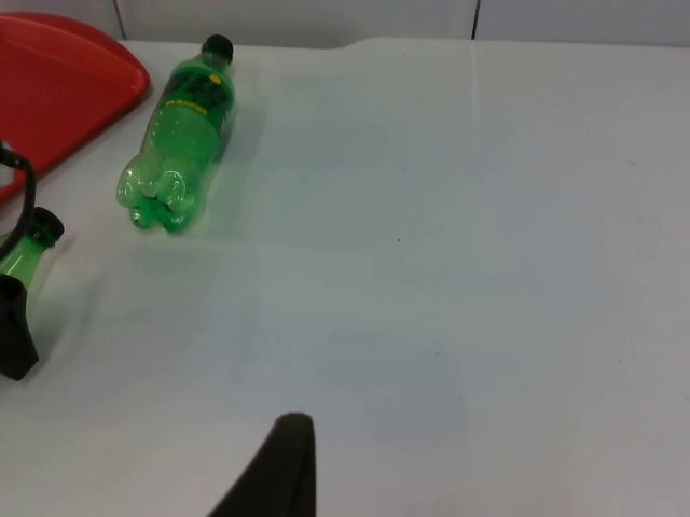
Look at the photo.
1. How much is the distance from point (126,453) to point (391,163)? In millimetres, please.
329
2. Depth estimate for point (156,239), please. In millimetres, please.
531
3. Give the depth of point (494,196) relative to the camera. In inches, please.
22.0
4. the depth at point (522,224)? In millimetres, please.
537
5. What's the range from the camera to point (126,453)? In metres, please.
0.411
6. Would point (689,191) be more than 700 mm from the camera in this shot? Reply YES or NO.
NO.
